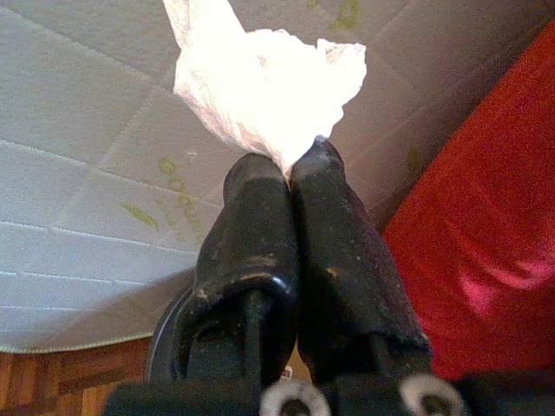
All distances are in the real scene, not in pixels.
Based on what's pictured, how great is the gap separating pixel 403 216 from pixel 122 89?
27.8cm

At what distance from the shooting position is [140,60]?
0.209m

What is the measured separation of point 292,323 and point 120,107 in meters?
0.220

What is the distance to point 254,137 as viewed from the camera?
81 mm

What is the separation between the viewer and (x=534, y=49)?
204mm

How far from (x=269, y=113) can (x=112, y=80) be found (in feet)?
0.582

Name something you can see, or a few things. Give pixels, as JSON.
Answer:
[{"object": "crumpled white tissue", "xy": [261, 82]}]

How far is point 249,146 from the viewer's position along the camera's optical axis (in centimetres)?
8.3

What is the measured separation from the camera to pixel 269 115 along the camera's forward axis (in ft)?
0.264

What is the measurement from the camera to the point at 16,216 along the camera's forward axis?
30.5cm

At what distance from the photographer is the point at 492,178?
0.245m

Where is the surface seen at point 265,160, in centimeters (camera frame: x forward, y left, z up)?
(8.1, 0.3, 1.0)

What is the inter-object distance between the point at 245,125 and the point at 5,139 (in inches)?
9.21

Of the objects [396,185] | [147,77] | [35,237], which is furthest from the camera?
[396,185]

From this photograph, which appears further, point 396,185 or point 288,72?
point 396,185

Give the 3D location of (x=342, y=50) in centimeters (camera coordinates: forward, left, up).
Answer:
(9.2, -1.7, 4.0)

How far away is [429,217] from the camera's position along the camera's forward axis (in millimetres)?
314

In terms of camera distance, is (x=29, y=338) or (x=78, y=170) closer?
(x=78, y=170)
